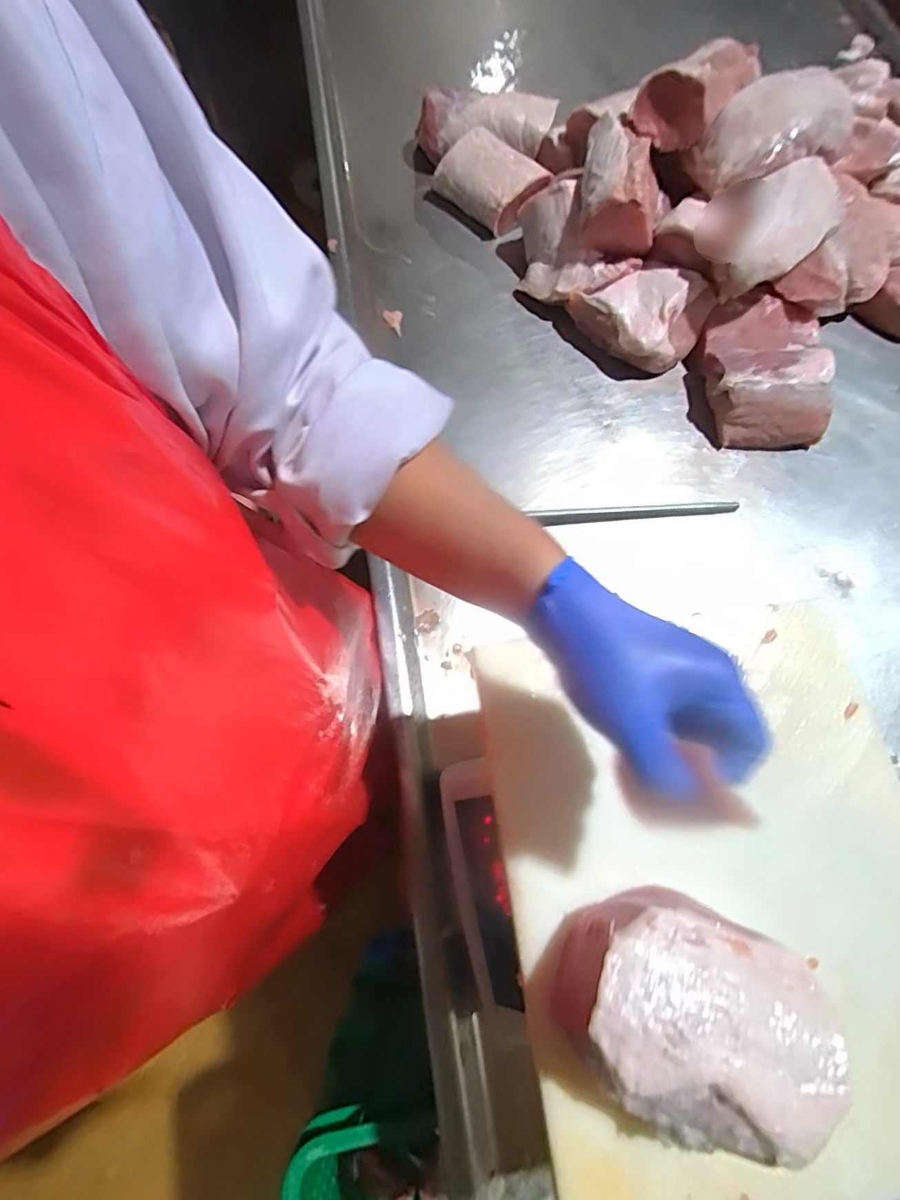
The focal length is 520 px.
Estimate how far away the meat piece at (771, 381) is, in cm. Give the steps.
Endpoints: (763, 294), (763, 450)
Actual size ≈ 20.7 cm
Size in pixels = 450 - 294 = 156 px
Distance = focal length × actual size / size in pixels = 520 × 20.7 / 156 = 69.0 cm
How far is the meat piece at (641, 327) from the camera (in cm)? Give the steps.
Endpoints: (565, 306), (715, 305)
Actual size ≈ 20.4 cm
Size in pixels = √((715 - 565)² + (306 - 305)²) = 150 px
Distance = focal length × actual size / size in pixels = 520 × 20.4 / 150 = 70.7 cm
